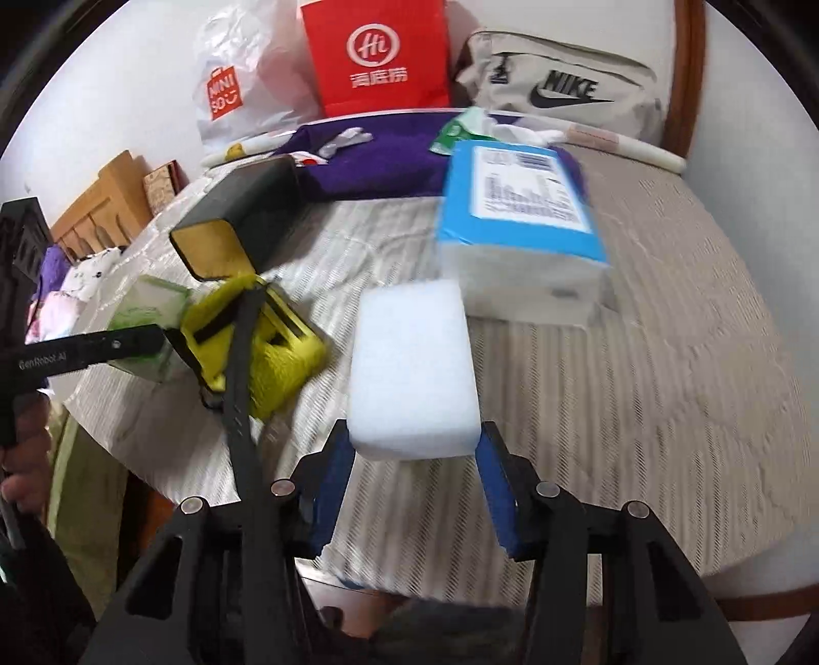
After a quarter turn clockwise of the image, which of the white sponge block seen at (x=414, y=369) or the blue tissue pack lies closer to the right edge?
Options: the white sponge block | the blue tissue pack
the blue tissue pack
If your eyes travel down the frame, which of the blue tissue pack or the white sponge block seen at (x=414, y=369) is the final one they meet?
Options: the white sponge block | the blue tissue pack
the white sponge block
